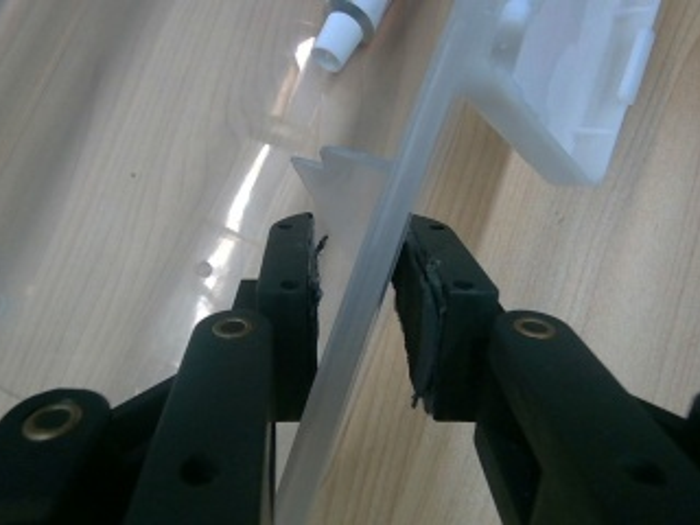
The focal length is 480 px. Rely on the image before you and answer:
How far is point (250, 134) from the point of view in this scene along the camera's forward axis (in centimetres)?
18.7

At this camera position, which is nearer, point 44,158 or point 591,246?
point 591,246

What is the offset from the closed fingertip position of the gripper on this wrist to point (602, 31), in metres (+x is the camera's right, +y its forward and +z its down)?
(0.059, 0.010, -0.060)

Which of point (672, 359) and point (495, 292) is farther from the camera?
point (672, 359)

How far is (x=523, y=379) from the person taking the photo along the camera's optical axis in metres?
0.07

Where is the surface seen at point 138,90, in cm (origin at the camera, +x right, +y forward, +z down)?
(-9.0, 19.7, -7.3)

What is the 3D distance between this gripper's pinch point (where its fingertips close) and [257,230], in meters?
0.08

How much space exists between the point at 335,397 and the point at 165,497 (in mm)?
37

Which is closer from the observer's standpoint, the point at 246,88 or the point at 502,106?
the point at 502,106

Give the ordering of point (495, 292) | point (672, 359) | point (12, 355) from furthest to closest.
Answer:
point (12, 355) → point (672, 359) → point (495, 292)

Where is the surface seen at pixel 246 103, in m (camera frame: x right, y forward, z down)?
(-0.042, 0.190, -0.064)

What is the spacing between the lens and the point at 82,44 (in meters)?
0.20

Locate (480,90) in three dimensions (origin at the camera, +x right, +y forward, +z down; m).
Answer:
(0.025, 0.092, -0.033)

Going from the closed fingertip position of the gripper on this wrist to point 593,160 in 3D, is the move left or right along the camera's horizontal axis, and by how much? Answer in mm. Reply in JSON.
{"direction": "right", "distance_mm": 55}

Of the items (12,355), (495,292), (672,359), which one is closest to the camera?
(495,292)

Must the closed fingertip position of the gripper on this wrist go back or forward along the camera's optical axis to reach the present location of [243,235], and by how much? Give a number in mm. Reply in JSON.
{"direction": "forward", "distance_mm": 67}

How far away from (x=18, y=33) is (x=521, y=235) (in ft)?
0.78

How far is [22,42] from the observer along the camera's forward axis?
0.21 metres

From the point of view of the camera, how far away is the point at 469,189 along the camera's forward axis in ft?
0.57

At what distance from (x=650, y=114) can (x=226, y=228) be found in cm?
15.9

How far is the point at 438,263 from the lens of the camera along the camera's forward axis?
0.09 meters

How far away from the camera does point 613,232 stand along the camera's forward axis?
0.17 metres

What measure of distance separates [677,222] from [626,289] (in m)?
0.03

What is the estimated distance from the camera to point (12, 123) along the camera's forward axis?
7.86 inches

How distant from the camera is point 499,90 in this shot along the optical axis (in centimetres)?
9.1

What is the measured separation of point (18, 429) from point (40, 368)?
0.15 metres

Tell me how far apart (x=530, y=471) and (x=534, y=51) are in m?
0.08
